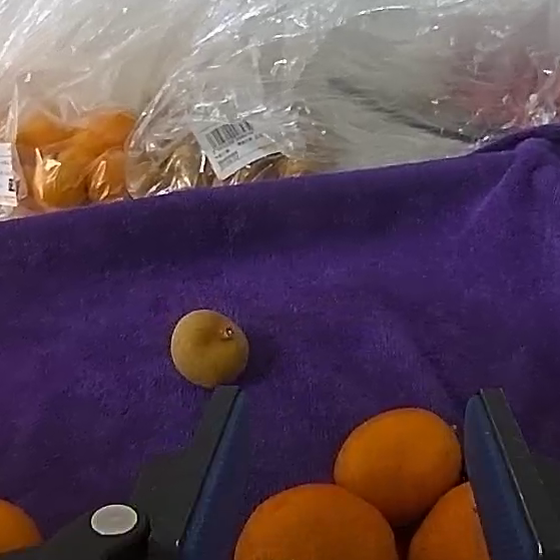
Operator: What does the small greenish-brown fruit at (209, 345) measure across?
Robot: 2.7 cm
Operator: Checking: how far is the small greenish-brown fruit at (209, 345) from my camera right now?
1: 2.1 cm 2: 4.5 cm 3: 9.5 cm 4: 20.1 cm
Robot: 4
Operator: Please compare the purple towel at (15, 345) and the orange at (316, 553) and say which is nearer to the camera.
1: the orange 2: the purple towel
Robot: 1
